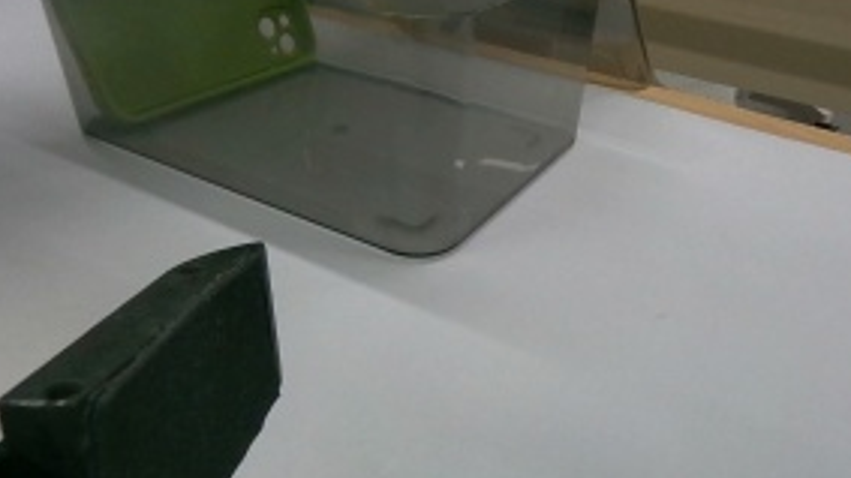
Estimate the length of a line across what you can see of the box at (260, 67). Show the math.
Physical span ≈ 25.6 cm
Edges: (54, 38), (578, 114)
Span in pixels = √((578 − 54)² + (114 − 38)²) = 529 px
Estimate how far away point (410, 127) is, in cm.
23.6
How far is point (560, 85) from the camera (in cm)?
32.1
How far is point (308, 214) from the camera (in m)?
0.28
